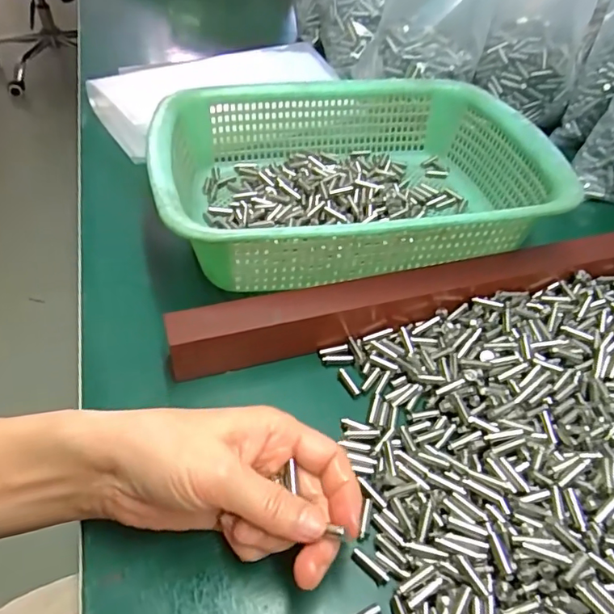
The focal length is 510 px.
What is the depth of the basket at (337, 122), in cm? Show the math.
Edges: (152, 199), (576, 173)
Actual size ≈ 34.8 cm
Apparent size = √((576 − 152)² + (199 − 173)²) = 425 px
Depth = focal length × actual size ÷ apparent size = 510 × 34.8 ÷ 425 = 41.8 cm
